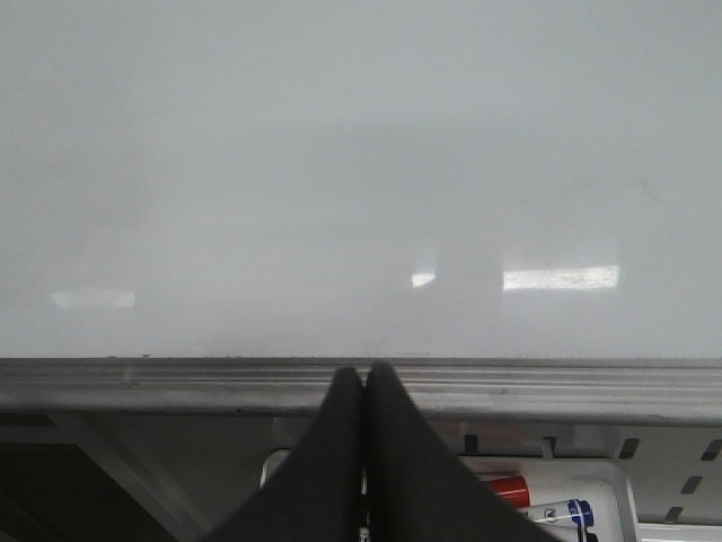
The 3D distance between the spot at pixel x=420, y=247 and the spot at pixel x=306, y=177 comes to 0.045 m.
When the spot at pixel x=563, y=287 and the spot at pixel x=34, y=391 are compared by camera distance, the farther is the spot at pixel x=34, y=391.
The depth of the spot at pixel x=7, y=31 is 0.208 m.
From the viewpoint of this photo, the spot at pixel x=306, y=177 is 0.187 m away.
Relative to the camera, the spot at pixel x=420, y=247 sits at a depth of 0.180 m.
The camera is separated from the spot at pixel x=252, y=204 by 0.191 m.
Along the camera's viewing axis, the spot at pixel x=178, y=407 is 0.197 m out.
